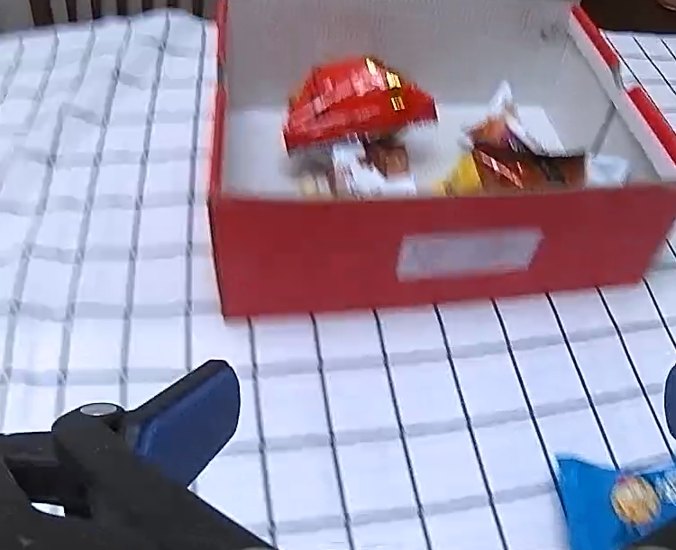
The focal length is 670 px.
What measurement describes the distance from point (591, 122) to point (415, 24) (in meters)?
0.15

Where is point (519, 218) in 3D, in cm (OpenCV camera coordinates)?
(9.4, -2.9, 34.2)

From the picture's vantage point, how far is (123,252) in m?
0.42

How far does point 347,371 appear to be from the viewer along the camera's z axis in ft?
1.23

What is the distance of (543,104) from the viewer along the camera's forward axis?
0.54 meters

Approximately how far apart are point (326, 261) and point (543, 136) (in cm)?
26.0

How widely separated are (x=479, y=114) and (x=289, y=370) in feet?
0.92

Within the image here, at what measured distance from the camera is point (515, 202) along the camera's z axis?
332mm

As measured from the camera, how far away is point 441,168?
19.05 inches

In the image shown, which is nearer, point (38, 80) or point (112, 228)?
point (112, 228)

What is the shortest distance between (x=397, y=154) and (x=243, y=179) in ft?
0.36

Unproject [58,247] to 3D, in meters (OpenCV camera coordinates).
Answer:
(-0.186, -0.014, 0.419)

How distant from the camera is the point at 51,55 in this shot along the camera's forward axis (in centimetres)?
55.1

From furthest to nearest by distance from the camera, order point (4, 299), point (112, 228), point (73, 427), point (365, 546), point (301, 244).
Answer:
1. point (112, 228)
2. point (4, 299)
3. point (301, 244)
4. point (365, 546)
5. point (73, 427)

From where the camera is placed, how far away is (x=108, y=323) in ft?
1.27

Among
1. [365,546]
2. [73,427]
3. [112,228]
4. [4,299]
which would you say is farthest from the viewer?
[112,228]

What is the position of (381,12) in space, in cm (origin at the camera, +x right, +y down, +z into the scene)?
(2.8, -18.9, 46.2)

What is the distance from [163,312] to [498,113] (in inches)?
10.72

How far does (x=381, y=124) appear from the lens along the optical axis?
0.44 m

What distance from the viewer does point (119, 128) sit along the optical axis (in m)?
0.50

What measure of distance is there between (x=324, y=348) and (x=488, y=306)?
105 mm

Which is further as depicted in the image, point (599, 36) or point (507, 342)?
point (599, 36)

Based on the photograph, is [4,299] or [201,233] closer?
[4,299]
